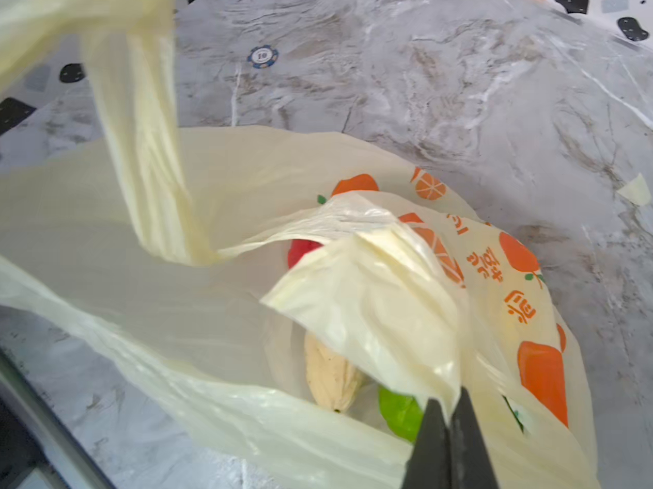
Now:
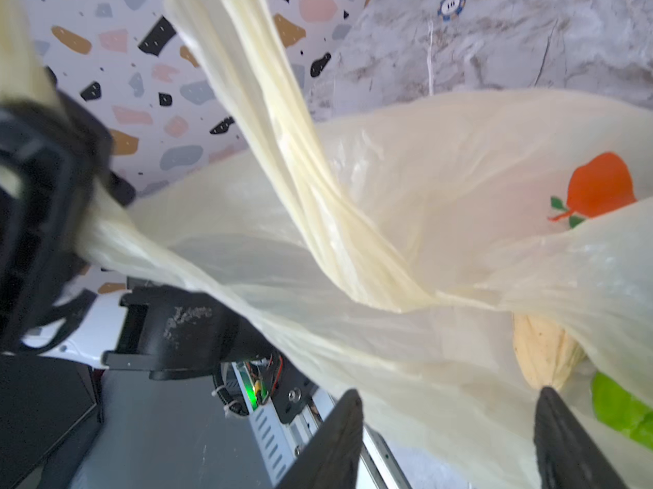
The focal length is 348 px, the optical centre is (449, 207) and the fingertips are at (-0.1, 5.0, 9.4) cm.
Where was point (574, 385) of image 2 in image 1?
[363, 401]
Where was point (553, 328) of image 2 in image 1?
[338, 355]
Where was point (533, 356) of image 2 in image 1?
[324, 381]
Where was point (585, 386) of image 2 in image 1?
[372, 399]
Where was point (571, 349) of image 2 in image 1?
[355, 369]
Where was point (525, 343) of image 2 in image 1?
[317, 373]
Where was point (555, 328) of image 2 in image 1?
[340, 355]
